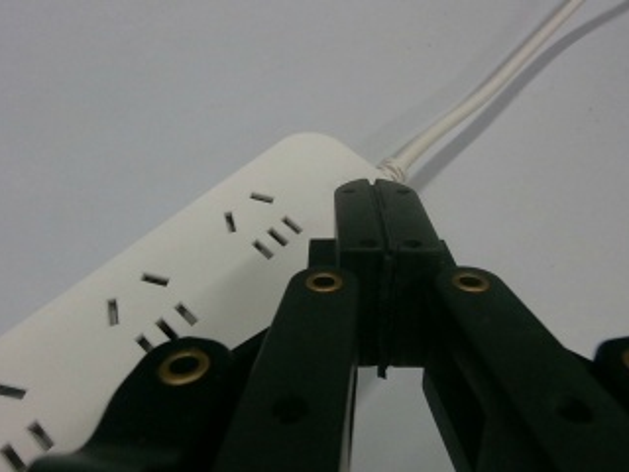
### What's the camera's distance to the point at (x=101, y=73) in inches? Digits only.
8.4

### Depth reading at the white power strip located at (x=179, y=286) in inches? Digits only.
4.9

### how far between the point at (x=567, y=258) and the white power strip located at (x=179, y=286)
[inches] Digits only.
6.4

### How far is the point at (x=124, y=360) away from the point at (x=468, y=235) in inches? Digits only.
5.5

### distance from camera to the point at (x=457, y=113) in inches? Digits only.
7.7

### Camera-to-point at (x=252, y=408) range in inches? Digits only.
2.1

